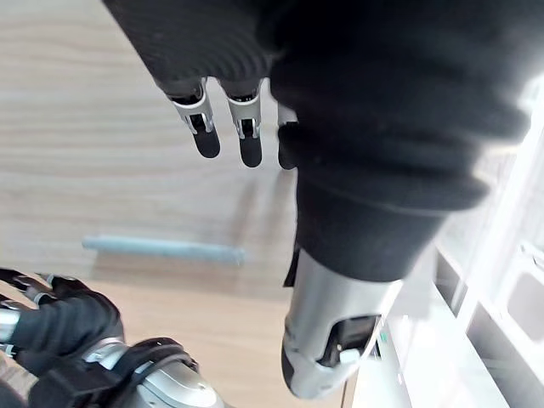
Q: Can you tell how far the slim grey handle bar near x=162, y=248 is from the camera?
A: ~27.1 centimeters
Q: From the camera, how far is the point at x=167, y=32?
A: ~5.7 centimeters
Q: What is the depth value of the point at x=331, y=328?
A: ~7.9 centimeters
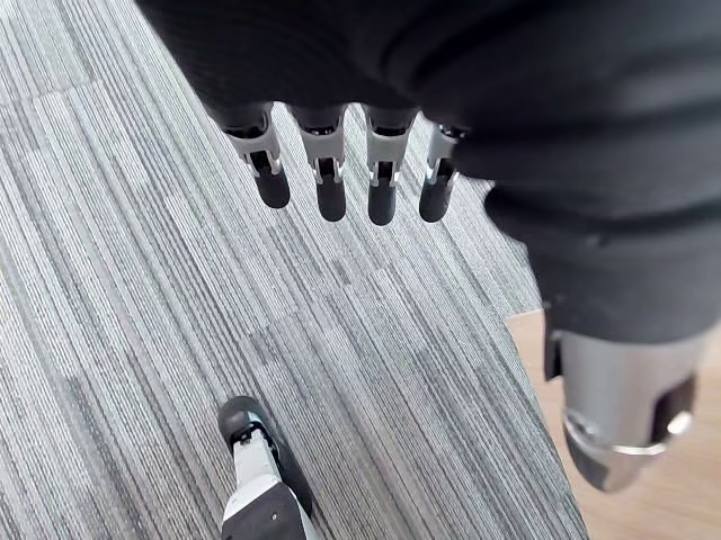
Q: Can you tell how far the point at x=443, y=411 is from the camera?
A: ~55.4 centimeters
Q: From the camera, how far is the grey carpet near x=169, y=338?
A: ~48.1 centimeters
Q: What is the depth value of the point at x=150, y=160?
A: ~53.4 centimeters
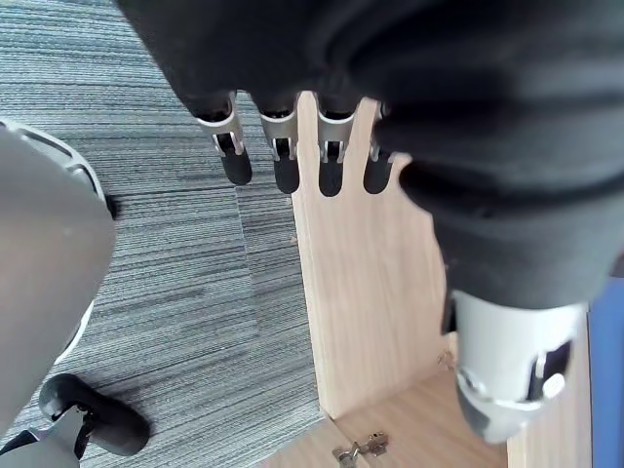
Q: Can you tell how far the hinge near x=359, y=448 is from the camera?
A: ~55.7 centimeters
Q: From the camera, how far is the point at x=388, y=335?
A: ~69.5 centimeters
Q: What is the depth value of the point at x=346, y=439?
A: ~58.3 centimeters
